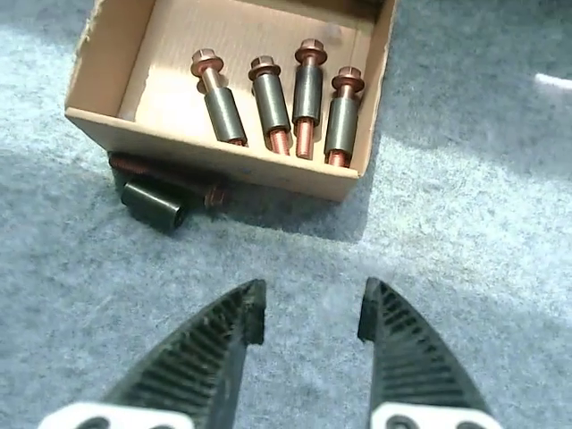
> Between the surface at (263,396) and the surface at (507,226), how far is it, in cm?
roughly 18.2 cm
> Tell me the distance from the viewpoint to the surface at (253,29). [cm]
roughly 27.0 cm
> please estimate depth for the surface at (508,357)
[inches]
roughly 9.5 in
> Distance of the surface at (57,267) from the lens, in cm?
roughly 23.5 cm
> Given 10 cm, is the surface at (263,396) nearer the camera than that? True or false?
false
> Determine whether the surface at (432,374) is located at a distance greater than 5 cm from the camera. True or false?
true
